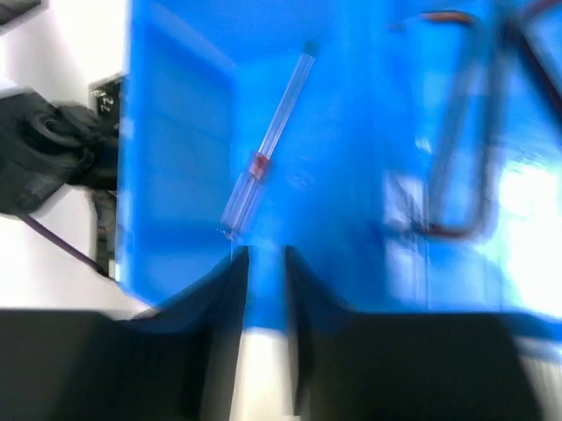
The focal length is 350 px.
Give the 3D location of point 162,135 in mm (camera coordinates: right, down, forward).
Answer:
(-83, -56, 238)

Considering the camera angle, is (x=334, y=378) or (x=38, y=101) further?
(x=38, y=101)

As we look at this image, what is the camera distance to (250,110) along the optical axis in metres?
0.30

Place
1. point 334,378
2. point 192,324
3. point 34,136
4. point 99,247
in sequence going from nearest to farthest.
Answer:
point 334,378, point 192,324, point 34,136, point 99,247

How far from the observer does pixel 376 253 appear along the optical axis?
0.25 metres

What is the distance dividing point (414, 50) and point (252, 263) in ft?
0.67

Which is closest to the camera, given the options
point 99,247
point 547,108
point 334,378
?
point 334,378

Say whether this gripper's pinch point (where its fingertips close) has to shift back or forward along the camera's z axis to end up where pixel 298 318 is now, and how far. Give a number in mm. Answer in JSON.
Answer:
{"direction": "back", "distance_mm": 76}

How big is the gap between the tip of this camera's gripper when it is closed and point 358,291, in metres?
0.13

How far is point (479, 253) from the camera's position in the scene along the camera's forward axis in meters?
0.22

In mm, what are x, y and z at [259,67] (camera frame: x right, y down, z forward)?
(-19, -130, 302)

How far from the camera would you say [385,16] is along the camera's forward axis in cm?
25.4

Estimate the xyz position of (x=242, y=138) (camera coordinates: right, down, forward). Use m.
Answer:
(-0.034, -0.069, 0.305)

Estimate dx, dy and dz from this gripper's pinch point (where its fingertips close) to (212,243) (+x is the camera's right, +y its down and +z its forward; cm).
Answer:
(-4.9, 0.6, 12.9)

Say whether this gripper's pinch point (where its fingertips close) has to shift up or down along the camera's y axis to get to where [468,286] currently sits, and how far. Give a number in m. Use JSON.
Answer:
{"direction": "down", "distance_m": 0.029}

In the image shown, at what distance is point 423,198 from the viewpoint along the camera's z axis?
236 mm

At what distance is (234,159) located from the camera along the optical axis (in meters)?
0.30

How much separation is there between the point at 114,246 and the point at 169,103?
198 millimetres

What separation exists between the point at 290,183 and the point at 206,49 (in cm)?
12.7

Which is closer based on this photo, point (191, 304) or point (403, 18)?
point (191, 304)

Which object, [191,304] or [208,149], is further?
[208,149]

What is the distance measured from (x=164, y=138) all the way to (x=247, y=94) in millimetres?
100

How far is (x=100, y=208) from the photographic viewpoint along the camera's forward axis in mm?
380

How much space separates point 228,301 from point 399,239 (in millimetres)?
182

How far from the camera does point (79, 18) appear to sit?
429mm

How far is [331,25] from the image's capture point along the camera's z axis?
0.27 meters

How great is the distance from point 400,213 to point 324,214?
5.7 centimetres
